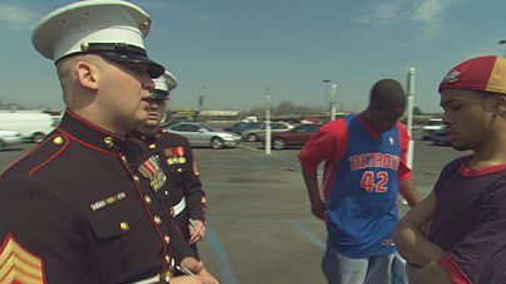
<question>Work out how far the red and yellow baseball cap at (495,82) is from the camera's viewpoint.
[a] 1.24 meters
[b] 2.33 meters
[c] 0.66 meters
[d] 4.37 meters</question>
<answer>a</answer>
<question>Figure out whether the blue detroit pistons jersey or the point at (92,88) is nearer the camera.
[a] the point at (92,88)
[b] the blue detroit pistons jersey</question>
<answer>a</answer>
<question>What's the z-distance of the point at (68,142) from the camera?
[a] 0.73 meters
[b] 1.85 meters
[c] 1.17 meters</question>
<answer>c</answer>
